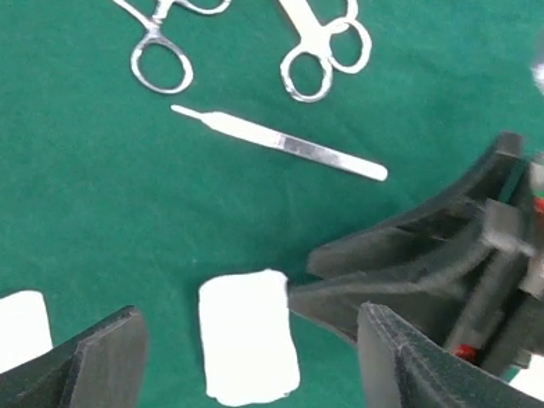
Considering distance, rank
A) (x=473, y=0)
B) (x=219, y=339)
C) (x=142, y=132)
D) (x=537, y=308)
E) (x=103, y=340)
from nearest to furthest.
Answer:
(x=103, y=340)
(x=537, y=308)
(x=142, y=132)
(x=219, y=339)
(x=473, y=0)

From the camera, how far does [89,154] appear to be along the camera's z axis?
0.844 ft

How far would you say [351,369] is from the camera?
32.0 cm

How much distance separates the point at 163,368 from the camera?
279 mm

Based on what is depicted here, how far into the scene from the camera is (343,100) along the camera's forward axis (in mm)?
300

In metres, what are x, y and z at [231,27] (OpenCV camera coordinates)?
(-0.020, -0.086, 0.275)

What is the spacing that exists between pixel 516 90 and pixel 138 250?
24.8cm

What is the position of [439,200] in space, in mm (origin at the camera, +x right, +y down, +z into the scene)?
(77, -1, 251)

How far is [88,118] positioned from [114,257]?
0.067 m

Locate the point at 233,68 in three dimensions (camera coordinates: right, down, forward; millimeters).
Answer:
(-19, -67, 278)

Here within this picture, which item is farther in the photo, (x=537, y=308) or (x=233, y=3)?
(x=233, y=3)

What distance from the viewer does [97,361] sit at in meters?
0.109

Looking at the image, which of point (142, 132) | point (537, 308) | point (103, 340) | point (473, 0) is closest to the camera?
point (103, 340)

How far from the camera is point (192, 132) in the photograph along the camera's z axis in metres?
0.273

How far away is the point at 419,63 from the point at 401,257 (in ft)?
0.389

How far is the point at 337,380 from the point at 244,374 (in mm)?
61

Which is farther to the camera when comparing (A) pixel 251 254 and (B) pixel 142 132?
(A) pixel 251 254

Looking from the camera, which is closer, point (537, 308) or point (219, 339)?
point (537, 308)

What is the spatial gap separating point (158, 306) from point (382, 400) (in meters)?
0.175

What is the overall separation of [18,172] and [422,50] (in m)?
0.223

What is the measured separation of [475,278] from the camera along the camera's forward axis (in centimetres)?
20.7

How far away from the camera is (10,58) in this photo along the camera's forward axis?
9.54 inches

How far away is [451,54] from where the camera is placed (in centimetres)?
32.1
